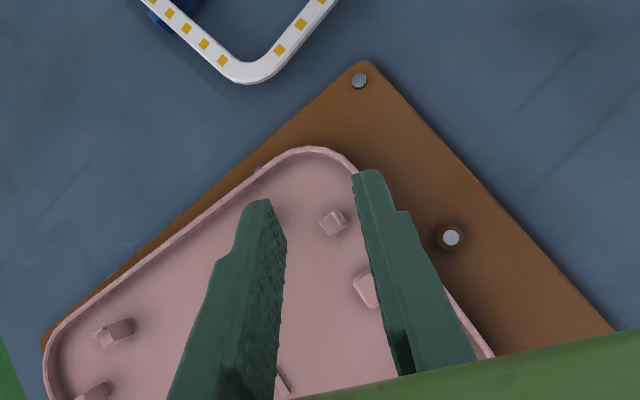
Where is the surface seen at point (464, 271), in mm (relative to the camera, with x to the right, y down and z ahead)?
(69, 34, 169)

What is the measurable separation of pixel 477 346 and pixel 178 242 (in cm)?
15.8

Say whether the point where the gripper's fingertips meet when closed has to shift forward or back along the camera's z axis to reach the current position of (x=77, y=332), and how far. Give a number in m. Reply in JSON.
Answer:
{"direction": "forward", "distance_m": 0.057}

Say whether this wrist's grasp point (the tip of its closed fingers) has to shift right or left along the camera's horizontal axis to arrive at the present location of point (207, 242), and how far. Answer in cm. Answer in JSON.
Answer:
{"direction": "left", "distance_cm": 6.0}

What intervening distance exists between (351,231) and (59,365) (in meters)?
0.186

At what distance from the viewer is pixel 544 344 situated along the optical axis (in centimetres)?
15.7

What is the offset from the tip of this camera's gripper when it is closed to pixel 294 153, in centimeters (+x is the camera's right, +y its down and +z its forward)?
(-1.1, -2.1, 3.1)

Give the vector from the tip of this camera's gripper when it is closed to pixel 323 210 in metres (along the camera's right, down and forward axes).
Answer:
(0.003, 0.008, 0.033)

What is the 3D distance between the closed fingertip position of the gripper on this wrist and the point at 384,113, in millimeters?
70

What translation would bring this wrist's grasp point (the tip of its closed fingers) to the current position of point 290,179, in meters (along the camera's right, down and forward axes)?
(-0.014, -0.008, 0.038)

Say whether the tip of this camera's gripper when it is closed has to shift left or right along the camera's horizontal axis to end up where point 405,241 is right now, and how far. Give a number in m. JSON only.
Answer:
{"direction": "right", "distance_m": 0.022}

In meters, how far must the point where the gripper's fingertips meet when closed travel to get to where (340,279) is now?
0.052

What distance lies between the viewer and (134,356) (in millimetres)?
194

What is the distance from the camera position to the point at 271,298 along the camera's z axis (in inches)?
4.08

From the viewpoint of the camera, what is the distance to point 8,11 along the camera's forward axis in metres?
0.290

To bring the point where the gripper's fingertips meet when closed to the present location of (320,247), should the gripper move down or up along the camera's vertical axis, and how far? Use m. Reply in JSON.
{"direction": "down", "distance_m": 0.027}

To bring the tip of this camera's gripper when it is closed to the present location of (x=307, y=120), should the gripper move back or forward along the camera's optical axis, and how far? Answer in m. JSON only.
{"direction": "forward", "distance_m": 0.053}

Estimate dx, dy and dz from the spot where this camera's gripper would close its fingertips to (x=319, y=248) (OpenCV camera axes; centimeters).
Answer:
(0.1, 2.7, 3.2)

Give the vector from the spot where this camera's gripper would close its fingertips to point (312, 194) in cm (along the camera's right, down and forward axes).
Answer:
(-0.3, 0.0, 3.5)

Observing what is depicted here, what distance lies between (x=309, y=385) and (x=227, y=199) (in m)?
0.101
